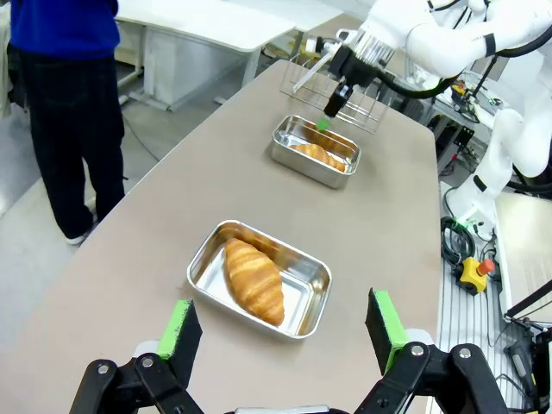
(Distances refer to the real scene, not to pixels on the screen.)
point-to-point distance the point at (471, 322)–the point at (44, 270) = 1683 millimetres
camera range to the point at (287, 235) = 542 millimetres
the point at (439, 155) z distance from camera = 1937 millimetres
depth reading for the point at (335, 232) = 574 millimetres
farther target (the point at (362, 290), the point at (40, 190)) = The point at (40, 190)
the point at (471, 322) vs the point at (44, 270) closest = The point at (471, 322)
